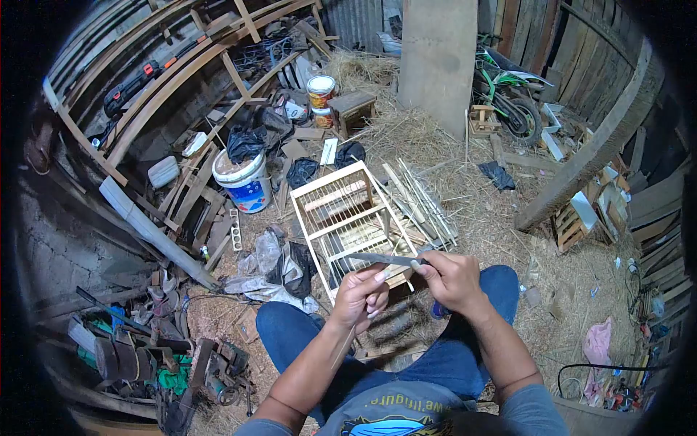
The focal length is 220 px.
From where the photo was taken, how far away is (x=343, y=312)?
0.324 metres

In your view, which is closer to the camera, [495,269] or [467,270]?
[467,270]

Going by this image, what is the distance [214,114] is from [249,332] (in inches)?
49.15

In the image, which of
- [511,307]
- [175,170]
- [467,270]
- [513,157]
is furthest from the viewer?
[513,157]

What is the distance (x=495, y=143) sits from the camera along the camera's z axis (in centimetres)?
124.9

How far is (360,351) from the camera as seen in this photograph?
34.09 inches

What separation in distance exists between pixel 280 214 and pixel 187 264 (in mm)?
605

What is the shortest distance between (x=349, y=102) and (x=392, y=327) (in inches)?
49.77

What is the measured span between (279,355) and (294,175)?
3.456 ft

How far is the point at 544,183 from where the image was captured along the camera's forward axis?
108.6 centimetres

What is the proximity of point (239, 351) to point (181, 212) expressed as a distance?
76.3cm

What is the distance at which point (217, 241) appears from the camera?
3.870 ft

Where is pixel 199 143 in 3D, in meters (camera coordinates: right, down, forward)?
(-0.842, -0.431, 0.919)

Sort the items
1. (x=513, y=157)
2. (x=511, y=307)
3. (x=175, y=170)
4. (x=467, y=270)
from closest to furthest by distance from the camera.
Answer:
(x=467, y=270) < (x=511, y=307) < (x=175, y=170) < (x=513, y=157)

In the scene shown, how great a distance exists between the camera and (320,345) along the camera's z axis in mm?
335

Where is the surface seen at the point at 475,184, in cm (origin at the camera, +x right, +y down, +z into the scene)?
(69.0, -23.4, 116.5)

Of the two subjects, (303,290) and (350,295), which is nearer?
(350,295)

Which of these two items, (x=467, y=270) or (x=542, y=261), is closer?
(x=467, y=270)

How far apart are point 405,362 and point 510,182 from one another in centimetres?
112.6

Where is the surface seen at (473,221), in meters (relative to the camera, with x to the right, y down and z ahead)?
(0.611, -0.014, 1.066)

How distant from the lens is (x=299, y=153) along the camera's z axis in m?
1.386

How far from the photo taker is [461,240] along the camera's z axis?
1050 millimetres

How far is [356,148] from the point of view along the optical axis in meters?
1.296
